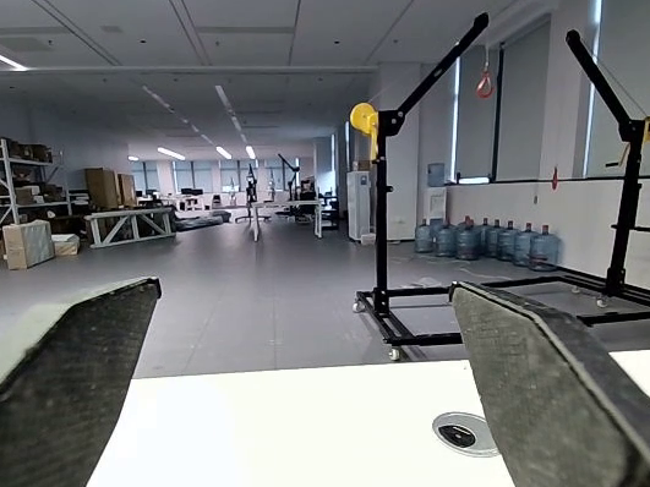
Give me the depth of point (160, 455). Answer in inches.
Point (160, 455) sits about 12.0 inches away.
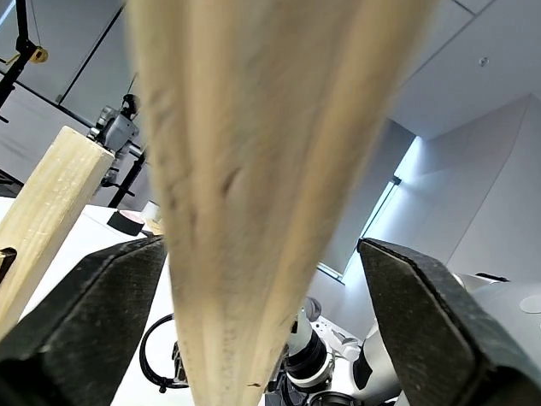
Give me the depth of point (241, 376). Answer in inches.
Point (241, 376) sits about 4.0 inches away.
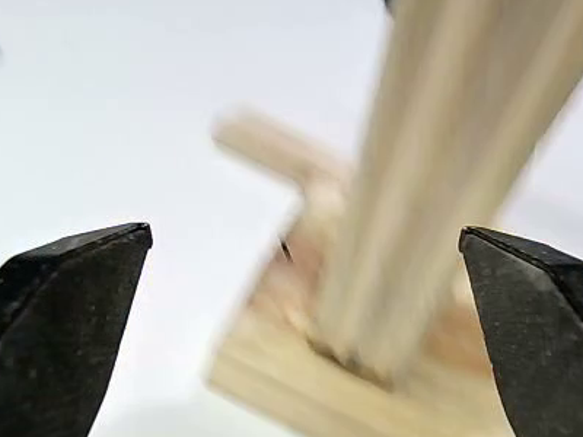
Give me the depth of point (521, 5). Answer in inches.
Point (521, 5) sits about 3.8 inches away.
